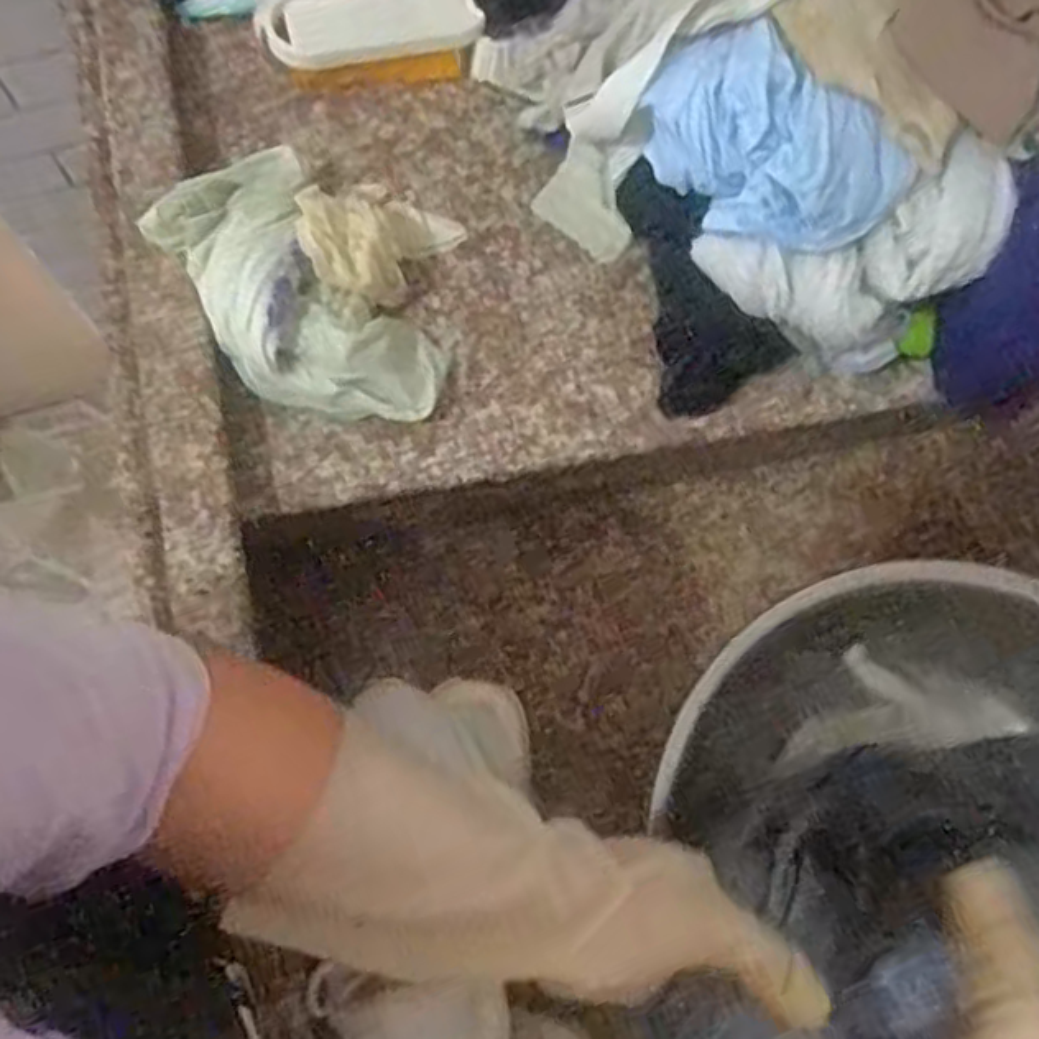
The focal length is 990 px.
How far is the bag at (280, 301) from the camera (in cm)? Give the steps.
Edge pixels: (140, 232), (466, 232)
Physical span ≈ 20.2 cm
Span in pixels = 466 - 140 = 326 px
Distance from the camera = focal length × physical span / span in pixels = 990 × 20.2 / 326 = 61.3 cm
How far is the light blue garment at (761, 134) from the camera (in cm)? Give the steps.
Edge pixels: (670, 52), (857, 239)
Physical span ≈ 15.1 cm
Span in pixels = √((857 - 670)² + (239 - 52)²) = 264 px
Distance from the camera = focal length × physical span / span in pixels = 990 × 15.1 / 264 = 56.6 cm
